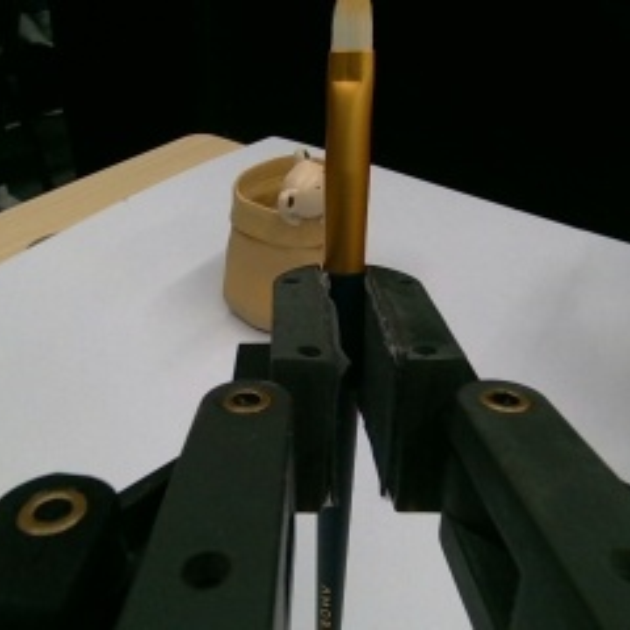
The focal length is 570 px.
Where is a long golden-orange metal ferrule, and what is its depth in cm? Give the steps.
Position in the image: (347, 64)
Endpoints: (341, 274), (352, 54)
Span in pixels = sqrt((352 - 341)^2 + (274 - 54)^2) = 220 px
Physical span: about 3.3 cm
Depth = focal length * physical span / span in pixels = 570 * 3.3 / 220 = 8.6 cm
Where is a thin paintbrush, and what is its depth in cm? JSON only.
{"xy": [347, 213], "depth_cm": 8.9}
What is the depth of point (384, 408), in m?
0.083
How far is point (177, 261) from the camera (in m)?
0.385
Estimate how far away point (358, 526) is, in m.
0.240
